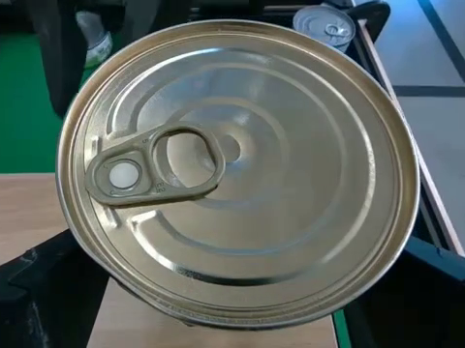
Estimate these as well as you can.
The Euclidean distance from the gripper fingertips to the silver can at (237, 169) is 1.4 in.
